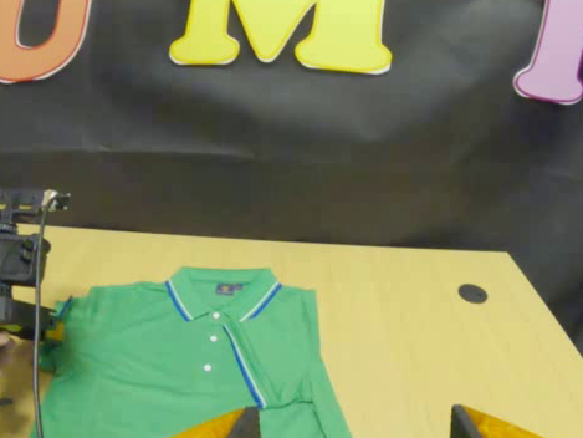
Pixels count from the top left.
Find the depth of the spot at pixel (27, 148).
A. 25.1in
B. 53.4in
A.
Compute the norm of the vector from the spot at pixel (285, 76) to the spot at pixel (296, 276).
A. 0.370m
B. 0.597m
A.
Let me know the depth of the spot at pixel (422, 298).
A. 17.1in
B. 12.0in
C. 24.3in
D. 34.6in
C.
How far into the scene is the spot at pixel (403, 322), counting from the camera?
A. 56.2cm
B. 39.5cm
A.
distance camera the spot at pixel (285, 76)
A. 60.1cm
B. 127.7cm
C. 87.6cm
A.
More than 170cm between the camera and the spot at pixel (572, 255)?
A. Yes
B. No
B.
